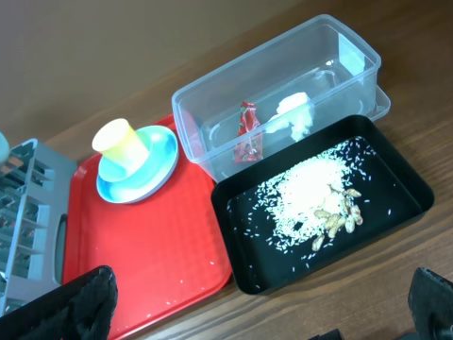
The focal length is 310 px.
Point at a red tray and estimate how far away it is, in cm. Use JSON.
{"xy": [153, 237], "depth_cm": 51.0}
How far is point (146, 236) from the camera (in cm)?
51.6
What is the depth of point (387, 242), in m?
0.387
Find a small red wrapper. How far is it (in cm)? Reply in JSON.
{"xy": [249, 149], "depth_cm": 46.0}
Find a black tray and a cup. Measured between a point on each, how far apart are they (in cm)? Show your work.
Black tray: at (394, 189), depth ≈ 42.2 cm
Cup: at (117, 143), depth ≈ 53.5 cm
Difference in the image plane ≈ 44.2 cm
Depth difference = 53.5 - 42.2 = 11.3 cm
Distance = √(difference in the image plane² + depth difference²) = √(44.2² + 11.3²) = 45.6 cm
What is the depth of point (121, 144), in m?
0.539
